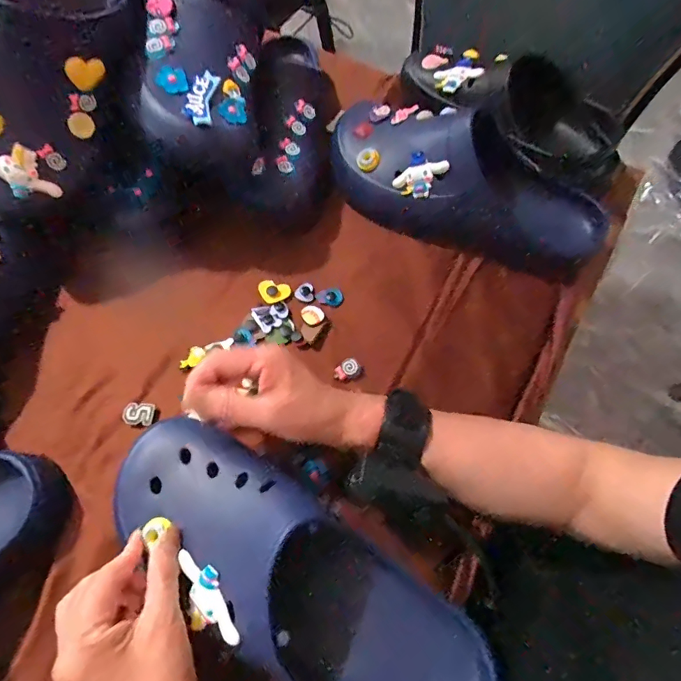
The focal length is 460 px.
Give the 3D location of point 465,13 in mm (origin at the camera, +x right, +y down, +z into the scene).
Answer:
(149, -391, 546)

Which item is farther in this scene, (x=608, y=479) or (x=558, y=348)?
(x=558, y=348)

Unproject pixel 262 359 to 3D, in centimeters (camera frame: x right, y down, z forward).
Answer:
(-5.5, 1.4, 32.4)

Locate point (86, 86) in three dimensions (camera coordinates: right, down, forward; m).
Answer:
(-0.210, -0.210, 0.378)

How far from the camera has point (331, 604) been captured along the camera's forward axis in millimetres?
327

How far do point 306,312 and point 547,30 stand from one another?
375mm

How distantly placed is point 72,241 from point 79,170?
7.1 centimetres

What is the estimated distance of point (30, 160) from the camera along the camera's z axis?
0.386m

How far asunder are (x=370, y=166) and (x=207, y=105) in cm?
16.9

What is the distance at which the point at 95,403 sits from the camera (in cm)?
42.0

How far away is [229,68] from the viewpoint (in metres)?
0.413

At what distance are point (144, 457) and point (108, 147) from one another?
0.966ft

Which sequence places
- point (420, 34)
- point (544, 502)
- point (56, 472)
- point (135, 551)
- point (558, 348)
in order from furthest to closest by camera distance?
point (420, 34) → point (558, 348) → point (56, 472) → point (544, 502) → point (135, 551)

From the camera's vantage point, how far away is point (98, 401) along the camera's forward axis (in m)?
0.421

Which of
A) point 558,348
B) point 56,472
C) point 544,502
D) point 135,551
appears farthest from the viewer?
point 558,348

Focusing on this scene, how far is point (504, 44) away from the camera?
523 mm

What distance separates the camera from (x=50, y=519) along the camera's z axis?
0.367 meters

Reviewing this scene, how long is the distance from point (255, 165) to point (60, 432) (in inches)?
12.21

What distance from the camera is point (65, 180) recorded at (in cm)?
43.9

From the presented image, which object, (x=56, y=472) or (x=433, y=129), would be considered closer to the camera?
(x=56, y=472)

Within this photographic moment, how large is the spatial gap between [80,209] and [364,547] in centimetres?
41.3

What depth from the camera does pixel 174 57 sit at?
1.301 feet

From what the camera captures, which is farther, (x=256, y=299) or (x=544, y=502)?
(x=256, y=299)
